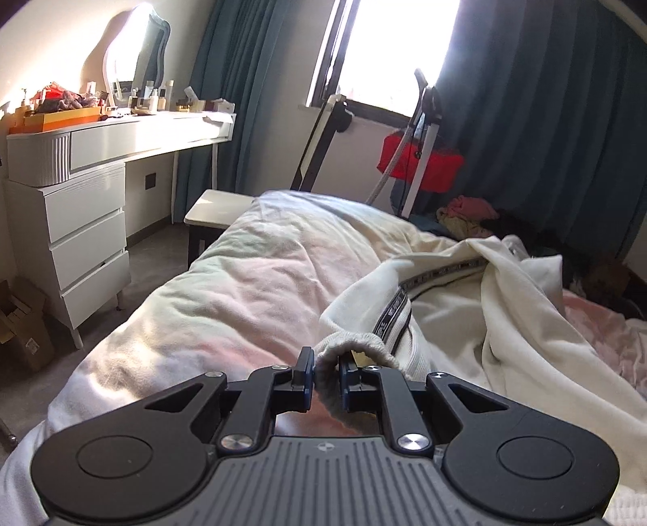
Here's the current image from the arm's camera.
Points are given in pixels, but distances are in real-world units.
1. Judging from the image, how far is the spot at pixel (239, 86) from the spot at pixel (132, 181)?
0.85 m.
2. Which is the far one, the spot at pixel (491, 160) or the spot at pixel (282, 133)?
The spot at pixel (282, 133).
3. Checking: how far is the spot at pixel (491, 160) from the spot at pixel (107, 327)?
2.10 m.
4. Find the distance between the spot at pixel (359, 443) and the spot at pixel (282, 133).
1.92 m.
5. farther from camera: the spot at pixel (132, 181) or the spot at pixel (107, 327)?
The spot at pixel (132, 181).
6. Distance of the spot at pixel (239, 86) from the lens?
1.50 m.
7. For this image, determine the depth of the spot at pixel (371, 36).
1.36 m.
